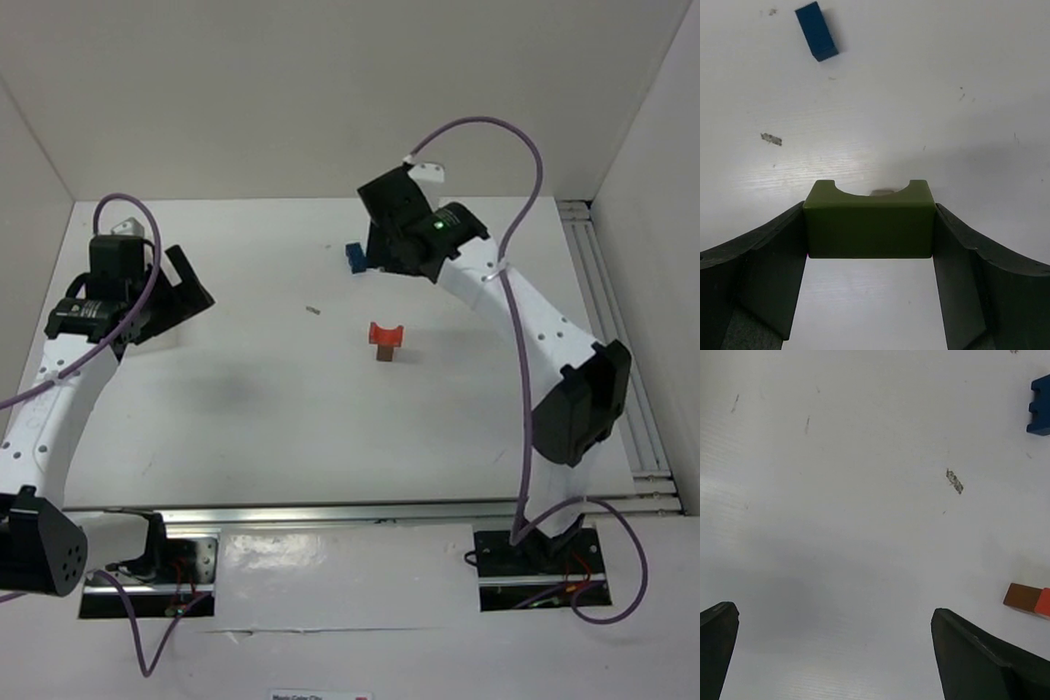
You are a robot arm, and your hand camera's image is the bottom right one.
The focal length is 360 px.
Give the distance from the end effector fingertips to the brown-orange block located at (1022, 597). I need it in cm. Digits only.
35.0

